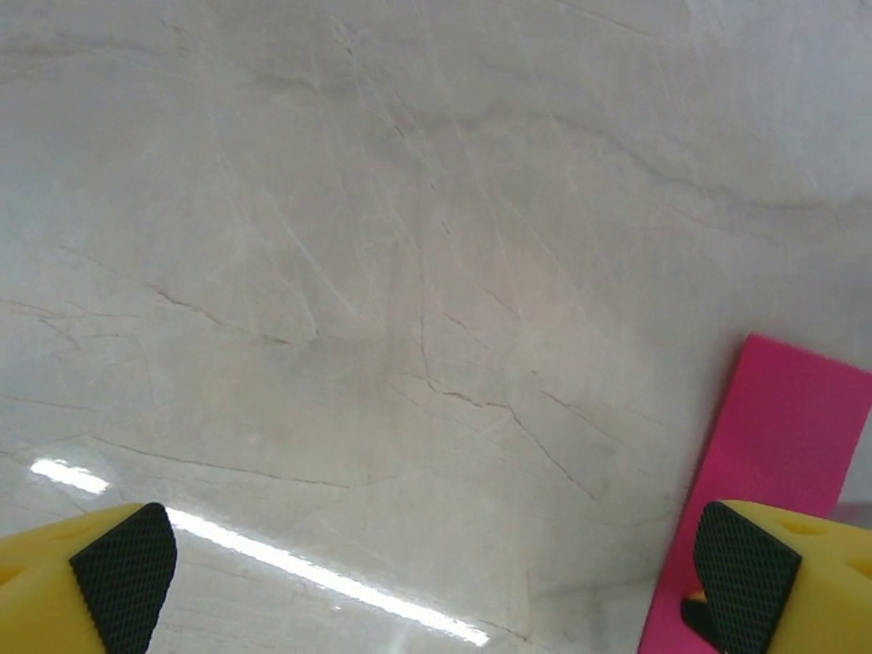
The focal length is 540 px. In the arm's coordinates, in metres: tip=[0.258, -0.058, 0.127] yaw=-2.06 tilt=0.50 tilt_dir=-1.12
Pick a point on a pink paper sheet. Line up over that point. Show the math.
Pink paper sheet: pixel (795, 409)
Going straight down, the gripper lands at: (339, 408)
Offset right in the picture ~ 0.219 m
Offset up in the picture ~ -0.015 m
Picture right, in the arm's axes = (cos(yaw), sin(yaw)) = (cos(-2.06), sin(-2.06)) = (-0.470, -0.883)
Picture up, in the arm's axes = (-sin(yaw), cos(yaw)) = (0.883, -0.470)
Move = offset right * picture right + offset up * picture up = 0.219 * (-0.470, -0.883) + (-0.015) * (0.883, -0.470) = (-0.116, -0.186) m
Target = tip + move = (0.258, -0.058) + (-0.116, -0.186) = (0.142, -0.244) m
Distance to move = sqrt((-0.116)**2 + (-0.186)**2) = 0.219 m
Already lined up (within 0.02 m)? 0.219 >= 0.02, so no
